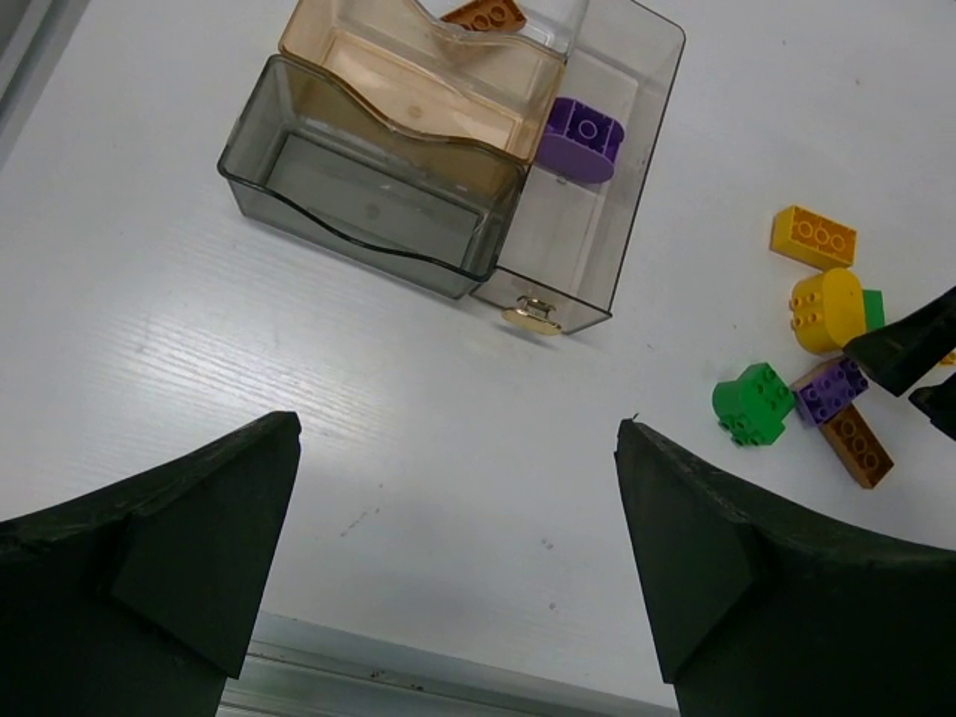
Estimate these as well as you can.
When handing tools across in bottom-to-top image order, which of the yellow rounded brick at 828,309 or the orange lego at 864,456 passes over last? Answer in JSON. Answer: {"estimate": "the yellow rounded brick"}
After a horizontal flip of this frame, like a selfie preview, where would the yellow rounded brick at 828,309 appear: left or right? Answer in JSON. Answer: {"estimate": "left"}
To retreat from the green lego at 752,404, should a gripper at the image's centre head left or right in the picture? Answer in JSON. Answer: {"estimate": "left"}
